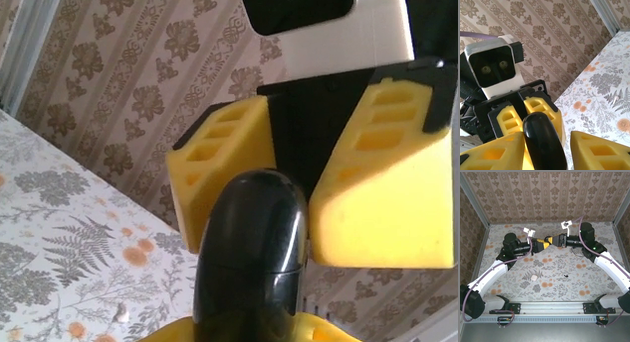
Operator: Ranking the case at x=249, y=280 and pixel x=33, y=226 by distance from the camera, which comes out farther?
Robot: pixel x=33, y=226
Operator: So how far away from us is pixel x=285, y=74 in this picture in mm?
Robot: Close to 682 millimetres.
Operator: how far away is pixel x=449, y=16 from the camera in this shot
Give it in mm.
Robot: Roughly 181 millimetres from the viewpoint.
Operator: the depth at pixel x=13, y=120 in mm?
Robot: Its depth is about 743 millimetres.
